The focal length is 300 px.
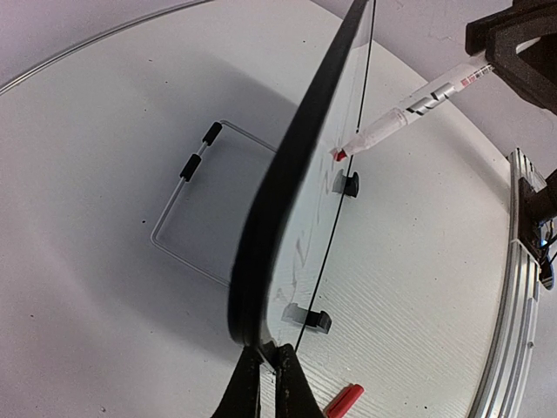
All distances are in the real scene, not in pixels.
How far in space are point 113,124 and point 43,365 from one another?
251 mm

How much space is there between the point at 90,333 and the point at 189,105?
264mm

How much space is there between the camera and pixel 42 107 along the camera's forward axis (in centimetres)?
27.3

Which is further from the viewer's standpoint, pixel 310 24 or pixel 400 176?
pixel 310 24

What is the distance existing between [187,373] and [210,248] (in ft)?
0.360

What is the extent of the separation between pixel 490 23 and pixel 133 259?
293mm

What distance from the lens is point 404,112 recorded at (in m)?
0.111

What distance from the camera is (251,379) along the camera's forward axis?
0.229ft

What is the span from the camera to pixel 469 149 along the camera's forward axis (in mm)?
485

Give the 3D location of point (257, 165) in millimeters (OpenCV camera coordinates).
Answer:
(-15, -40, 314)

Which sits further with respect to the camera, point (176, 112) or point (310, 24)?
point (310, 24)

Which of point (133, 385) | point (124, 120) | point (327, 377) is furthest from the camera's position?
point (124, 120)

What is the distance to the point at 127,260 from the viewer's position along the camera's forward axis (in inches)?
9.05

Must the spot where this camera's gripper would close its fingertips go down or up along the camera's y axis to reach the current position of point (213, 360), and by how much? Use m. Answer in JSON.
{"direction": "down", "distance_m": 0.074}

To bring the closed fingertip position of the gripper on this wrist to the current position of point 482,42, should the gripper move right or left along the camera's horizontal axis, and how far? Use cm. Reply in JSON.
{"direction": "right", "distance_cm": 10.1}

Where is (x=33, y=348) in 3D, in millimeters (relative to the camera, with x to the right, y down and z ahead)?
(-194, 119, 167)

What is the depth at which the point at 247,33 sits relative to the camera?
0.444m

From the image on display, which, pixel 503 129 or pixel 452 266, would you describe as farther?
pixel 503 129

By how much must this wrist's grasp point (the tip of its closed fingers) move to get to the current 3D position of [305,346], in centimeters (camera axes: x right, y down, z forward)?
(2.9, 7.3, 14.4)

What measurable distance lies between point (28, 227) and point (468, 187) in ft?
1.966

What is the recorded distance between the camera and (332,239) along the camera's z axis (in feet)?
0.974

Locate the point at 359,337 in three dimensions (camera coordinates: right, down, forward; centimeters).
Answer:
(8.5, 12.7, 25.4)

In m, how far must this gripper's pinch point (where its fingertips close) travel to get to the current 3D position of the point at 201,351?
0.147

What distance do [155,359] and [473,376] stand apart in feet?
1.177

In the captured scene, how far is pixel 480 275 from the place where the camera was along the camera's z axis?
34.0cm

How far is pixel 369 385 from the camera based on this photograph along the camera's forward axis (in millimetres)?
232

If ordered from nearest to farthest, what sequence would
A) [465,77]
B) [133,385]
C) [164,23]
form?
1. [465,77]
2. [133,385]
3. [164,23]
